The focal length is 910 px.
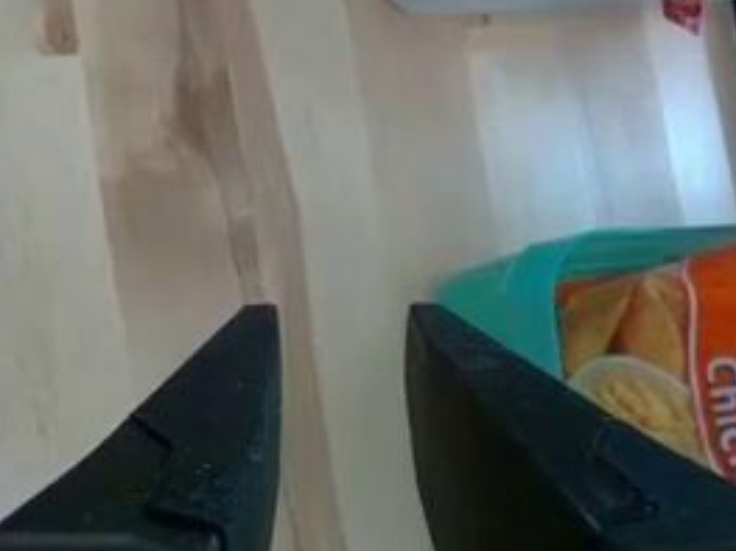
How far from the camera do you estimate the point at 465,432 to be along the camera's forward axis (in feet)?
0.277

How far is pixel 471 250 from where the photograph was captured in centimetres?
30.6

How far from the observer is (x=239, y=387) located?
8.3cm

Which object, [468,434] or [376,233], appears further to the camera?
[376,233]

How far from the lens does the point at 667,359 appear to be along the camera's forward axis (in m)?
0.263

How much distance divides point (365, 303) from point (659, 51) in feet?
0.533

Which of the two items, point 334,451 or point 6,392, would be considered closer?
point 6,392

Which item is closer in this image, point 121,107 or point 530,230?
point 121,107

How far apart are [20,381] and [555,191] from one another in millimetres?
189

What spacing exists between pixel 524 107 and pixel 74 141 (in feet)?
0.517

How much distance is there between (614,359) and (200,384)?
207mm

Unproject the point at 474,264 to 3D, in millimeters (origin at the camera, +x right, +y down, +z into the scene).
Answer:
(34, -4, 306)

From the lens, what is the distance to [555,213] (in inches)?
12.77

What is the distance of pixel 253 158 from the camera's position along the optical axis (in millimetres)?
269

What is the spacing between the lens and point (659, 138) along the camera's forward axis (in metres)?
0.352

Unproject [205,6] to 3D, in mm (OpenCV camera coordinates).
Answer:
(-49, -80, 265)

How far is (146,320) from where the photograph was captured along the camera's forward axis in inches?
9.83

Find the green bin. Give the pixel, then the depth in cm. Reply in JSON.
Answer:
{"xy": [507, 303], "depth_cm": 25.6}
